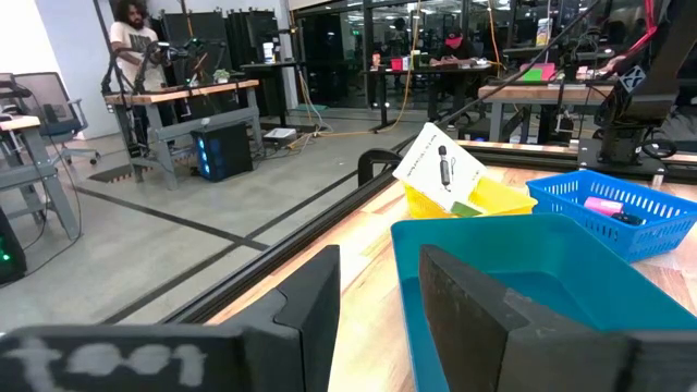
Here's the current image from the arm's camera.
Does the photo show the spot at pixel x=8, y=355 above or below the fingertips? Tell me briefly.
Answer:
In the photo, the spot at pixel x=8, y=355 is below the fingertips.
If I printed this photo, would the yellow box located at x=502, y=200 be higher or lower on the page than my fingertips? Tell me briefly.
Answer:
In the photo, the yellow box located at x=502, y=200 appears higher than the fingertips.
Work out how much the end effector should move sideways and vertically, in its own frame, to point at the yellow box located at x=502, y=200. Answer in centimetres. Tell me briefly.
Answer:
Move the gripper 19.3 cm right and 11.0 cm down.
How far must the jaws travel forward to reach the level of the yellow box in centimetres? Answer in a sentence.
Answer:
The forward distance from the fingertips along the gripper's axis to the yellow box is 35.2 cm.
